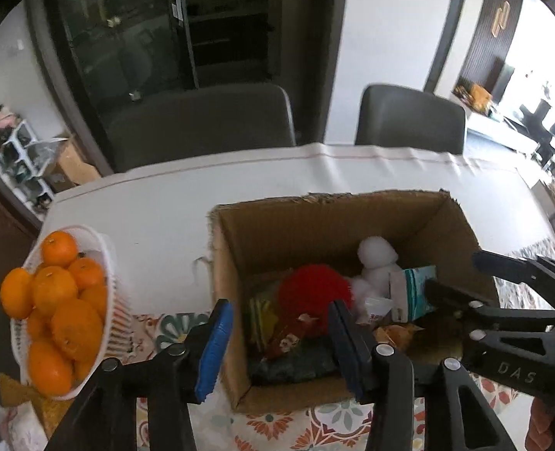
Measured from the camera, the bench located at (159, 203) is 37.9 centimetres away.
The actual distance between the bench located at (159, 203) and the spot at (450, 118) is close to 73.2 centimetres.
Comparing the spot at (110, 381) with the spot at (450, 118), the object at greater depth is the spot at (450, 118).
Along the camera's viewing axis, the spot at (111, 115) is 108.8 centimetres out.
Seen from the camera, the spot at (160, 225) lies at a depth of 35.3 centimetres.
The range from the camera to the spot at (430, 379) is 5.7 centimetres.
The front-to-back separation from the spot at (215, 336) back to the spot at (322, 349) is 11.3 centimetres.
